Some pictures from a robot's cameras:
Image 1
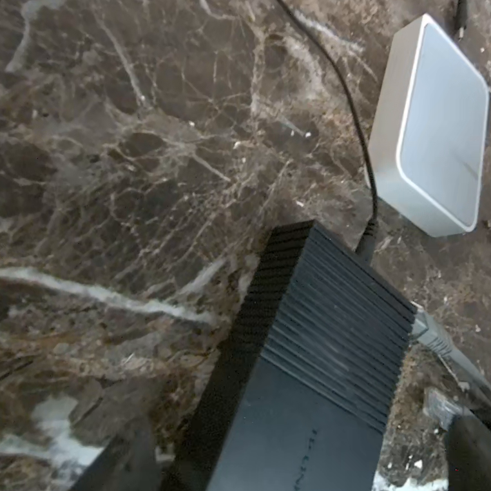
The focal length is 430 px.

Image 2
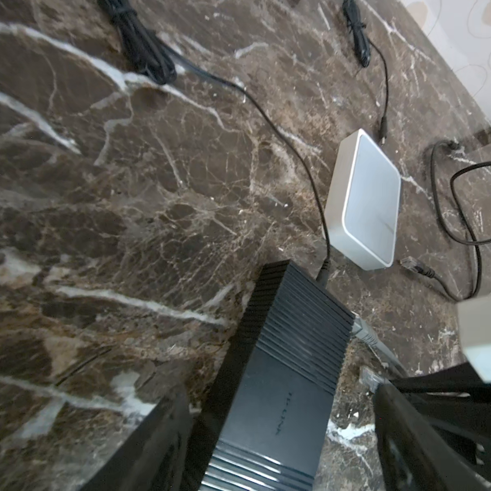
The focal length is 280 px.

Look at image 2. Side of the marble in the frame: left.
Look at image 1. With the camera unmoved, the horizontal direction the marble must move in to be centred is right.
